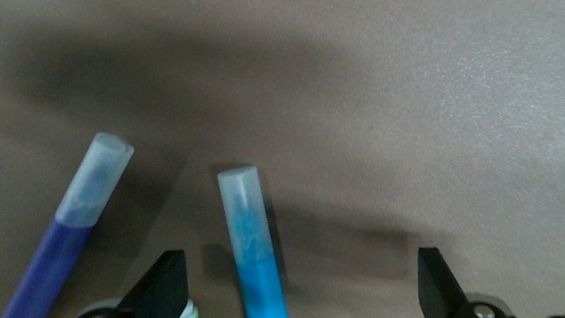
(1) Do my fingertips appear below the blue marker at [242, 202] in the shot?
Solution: Yes.
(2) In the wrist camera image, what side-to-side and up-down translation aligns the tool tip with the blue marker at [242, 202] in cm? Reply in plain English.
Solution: The planar move that aligns the end effector with the blue marker at [242, 202] is 2.2 centimeters to the left and 2.7 centimeters up.
